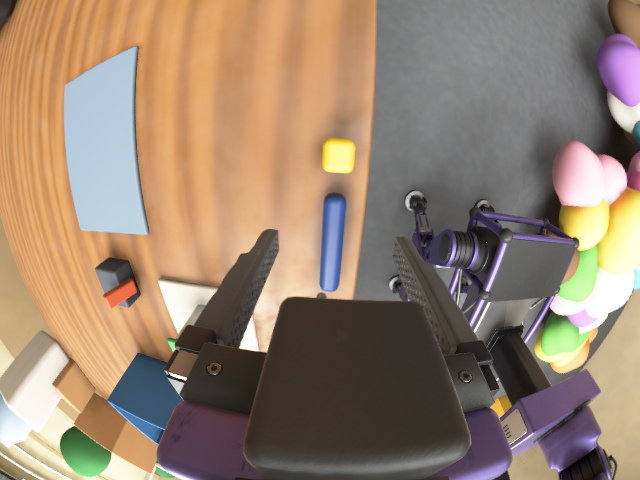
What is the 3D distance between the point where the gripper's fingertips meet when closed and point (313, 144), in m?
0.089

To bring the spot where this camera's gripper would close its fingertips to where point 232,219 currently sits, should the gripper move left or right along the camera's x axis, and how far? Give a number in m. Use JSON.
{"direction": "left", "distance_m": 0.097}

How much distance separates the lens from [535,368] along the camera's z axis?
0.371m

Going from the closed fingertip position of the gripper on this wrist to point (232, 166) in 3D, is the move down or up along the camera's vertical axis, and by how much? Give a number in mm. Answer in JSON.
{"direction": "up", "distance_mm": 69}

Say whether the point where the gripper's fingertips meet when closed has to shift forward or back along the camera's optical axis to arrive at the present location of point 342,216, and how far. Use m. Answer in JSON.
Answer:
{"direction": "forward", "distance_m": 0.035}

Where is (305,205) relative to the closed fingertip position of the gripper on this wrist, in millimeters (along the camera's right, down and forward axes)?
(-25, -34, 49)

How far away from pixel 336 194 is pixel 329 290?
0.094m

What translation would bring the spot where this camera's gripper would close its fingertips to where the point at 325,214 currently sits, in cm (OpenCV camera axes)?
(-0.7, -2.4, 3.6)

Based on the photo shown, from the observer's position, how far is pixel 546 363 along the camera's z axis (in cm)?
153.9

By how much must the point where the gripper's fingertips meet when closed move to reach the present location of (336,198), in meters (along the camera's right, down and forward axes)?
(0.002, -0.037, 0.029)

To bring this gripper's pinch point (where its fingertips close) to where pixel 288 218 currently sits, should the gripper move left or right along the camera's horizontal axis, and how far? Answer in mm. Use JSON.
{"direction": "left", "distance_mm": 41}

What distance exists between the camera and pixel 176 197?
219mm

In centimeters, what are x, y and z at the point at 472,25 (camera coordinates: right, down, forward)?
(65.2, -91.7, 59.8)

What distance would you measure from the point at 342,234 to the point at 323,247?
0.021 meters

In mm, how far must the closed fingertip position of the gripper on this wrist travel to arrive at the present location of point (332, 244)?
44

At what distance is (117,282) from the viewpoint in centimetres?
23.3

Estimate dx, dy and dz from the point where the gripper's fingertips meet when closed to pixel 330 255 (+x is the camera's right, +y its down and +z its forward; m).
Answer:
(-0.002, 0.011, 0.049)

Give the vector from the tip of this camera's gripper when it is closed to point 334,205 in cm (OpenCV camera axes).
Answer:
(0.0, -3.1, 2.9)

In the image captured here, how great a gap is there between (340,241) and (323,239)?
15mm

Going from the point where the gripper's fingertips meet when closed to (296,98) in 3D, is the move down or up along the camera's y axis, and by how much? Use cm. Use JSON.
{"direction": "up", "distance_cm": 12.0}
